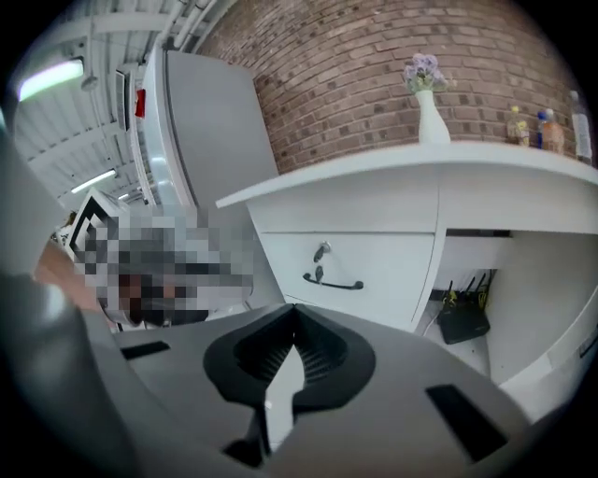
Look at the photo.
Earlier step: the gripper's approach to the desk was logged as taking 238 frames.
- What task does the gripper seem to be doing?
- It seems to be approaching a white desk, perhaps to open or unlock its drawer.
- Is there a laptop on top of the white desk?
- No, there is no laptop on the desk.
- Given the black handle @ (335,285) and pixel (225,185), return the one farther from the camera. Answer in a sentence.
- Of the black handle @ (335,285) and pixel (225,185), the one farther from the camera is pixel (225,185).
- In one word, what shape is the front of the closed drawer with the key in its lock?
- Rectangular
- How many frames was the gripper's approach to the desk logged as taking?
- 238 frames
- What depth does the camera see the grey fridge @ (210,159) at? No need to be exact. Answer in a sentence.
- In this image, the depth of the grey fridge @ (210,159) is roughly 44 cm.
